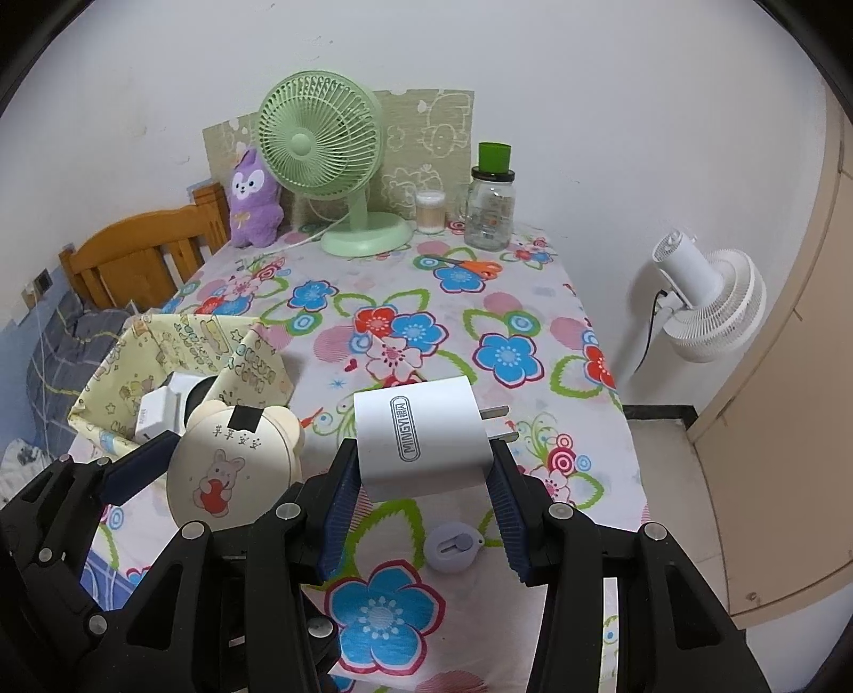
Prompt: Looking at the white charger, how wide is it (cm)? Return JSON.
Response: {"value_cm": 4.5}

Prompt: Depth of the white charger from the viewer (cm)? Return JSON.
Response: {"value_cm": 11.0}

